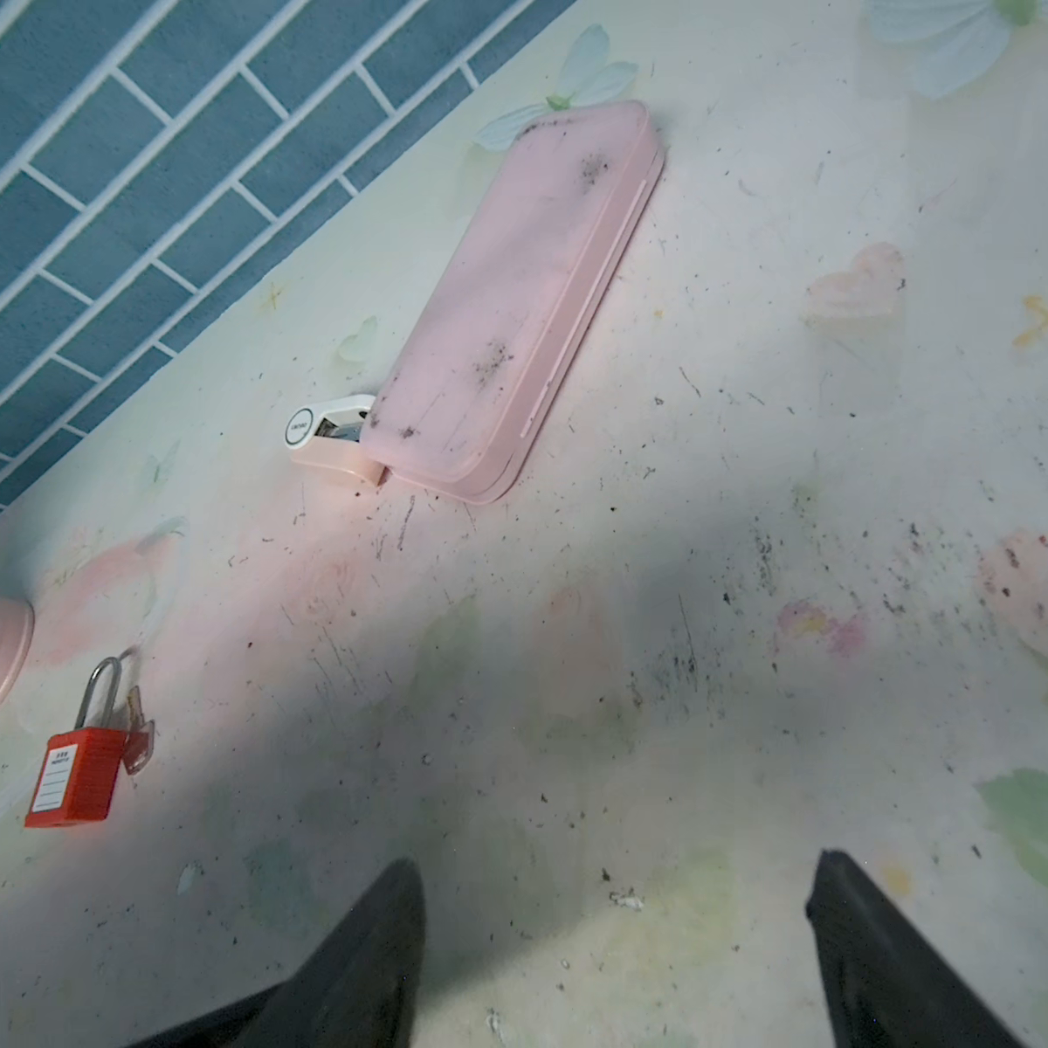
Input: Let me know the depth of the pink case located at column 464, row 402. Roughly is fine. Don't use digits.
Output: two hundred sixty-two millimetres
Input: how long is the pink case located at column 464, row 402
Roughly is fine. Don't use digits.
Output: one hundred ninety-nine millimetres
Input: Estimate depth: the red padlock. Roughly is fine. Don't use digits.
Output: three hundred eighteen millimetres
